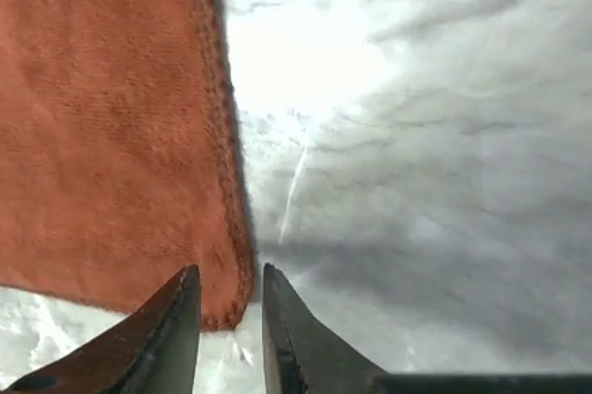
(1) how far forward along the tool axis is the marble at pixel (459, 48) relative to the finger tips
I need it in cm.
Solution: Roughly 1.7 centimetres ahead of the tips.
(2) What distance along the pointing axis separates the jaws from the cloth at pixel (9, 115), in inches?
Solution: The cloth at pixel (9, 115): 2.1 inches.
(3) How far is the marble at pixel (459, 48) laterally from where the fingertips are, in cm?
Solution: About 4.8 centimetres right.
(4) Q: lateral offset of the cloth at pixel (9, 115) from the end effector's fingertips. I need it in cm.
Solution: Approximately 7.0 centimetres left.
